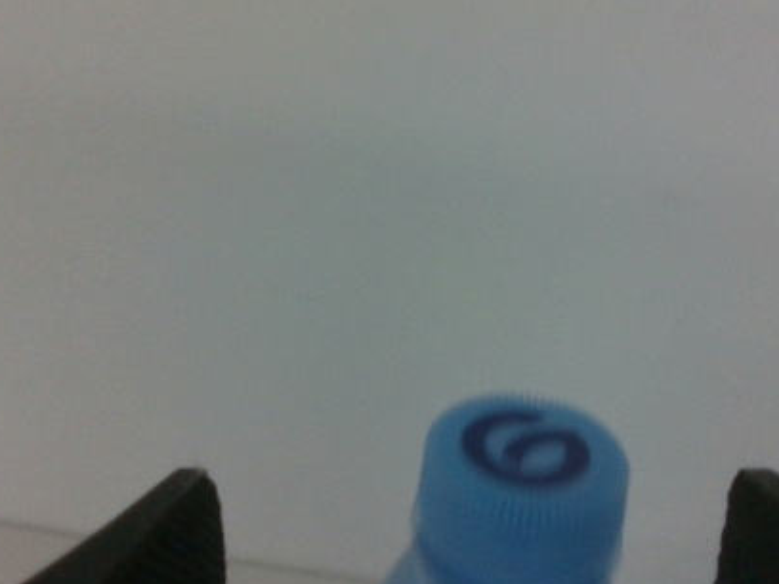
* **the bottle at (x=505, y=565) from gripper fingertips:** 1.1 cm
